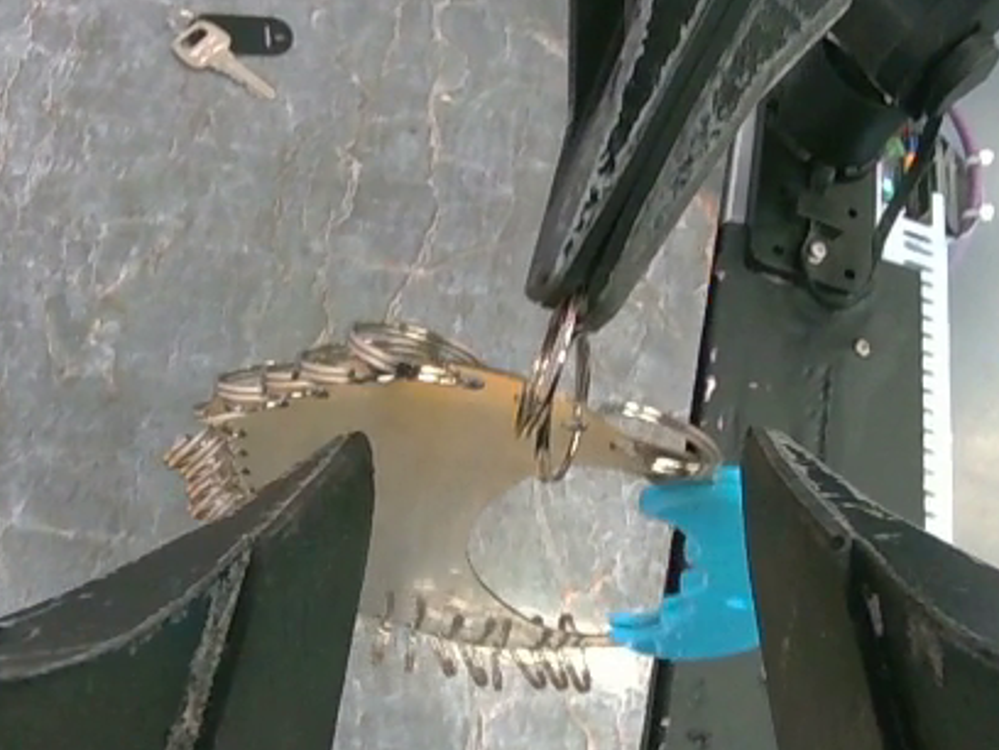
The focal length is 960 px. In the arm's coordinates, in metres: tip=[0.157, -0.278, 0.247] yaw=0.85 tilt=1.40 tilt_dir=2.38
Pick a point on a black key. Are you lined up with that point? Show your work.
Black key: at (253, 35)
Going straight down, the gripper lands at: (554, 446)
Gap right in the picture: about -0.100 m
Gap up in the picture: about 0.297 m
Picture right, in the arm's axes = (cos(yaw), sin(yaw)) = (cos(0.85), sin(0.85)) = (0.660, 0.751)
Picture up, in the arm's axes = (-sin(yaw), cos(yaw)) = (-0.751, 0.660)
Move = gap right * picture right + gap up * picture up = -0.100 * (0.660, 0.751) + 0.297 * (-0.751, 0.660) = (-0.289, 0.121) m
Goal = tip + move = (0.157, -0.278) + (-0.289, 0.121) = (-0.132, -0.157) m
Distance to move = sqrt((-0.289)^2 + 0.121^2) = 0.313 m
Lined up (within 0.02 m)? 0.313 >= 0.02, so no
